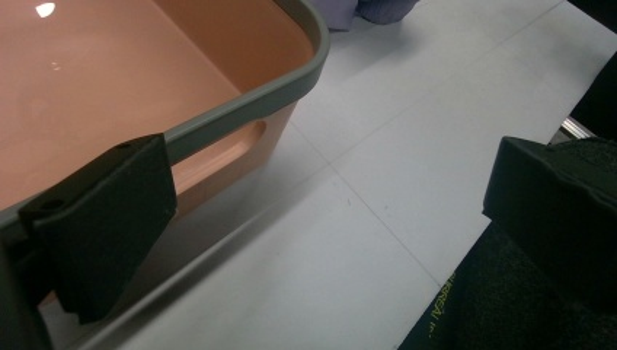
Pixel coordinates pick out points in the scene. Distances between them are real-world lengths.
Can you measure the point at [124, 60] to the point at [159, 248]?
about 13.2 cm
Can you measure the point at [467, 247] to the point at [367, 172]?
about 8.6 cm
Can you measure the point at [317, 41] to the point at [140, 277]?
about 14.2 cm
Under 10 cm from the camera, the point at [317, 41]?
no
Say which is more distant from the camera: the point at [159, 248] or the point at [224, 37].
the point at [224, 37]
What's farther from the viewpoint: the point at [124, 60] or the point at [140, 277]?
the point at [124, 60]
Distance of the point at [467, 247] from the lens?
about 21.8 cm
